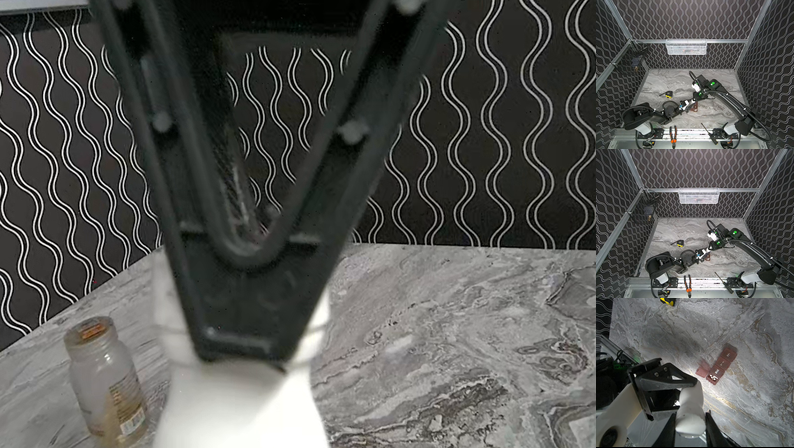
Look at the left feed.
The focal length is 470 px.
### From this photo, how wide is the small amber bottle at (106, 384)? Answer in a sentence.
It measures about 4.9cm.

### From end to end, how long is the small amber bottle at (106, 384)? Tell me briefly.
Roughly 10.2cm at its longest.

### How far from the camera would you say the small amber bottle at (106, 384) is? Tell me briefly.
Depth: 37.1cm.

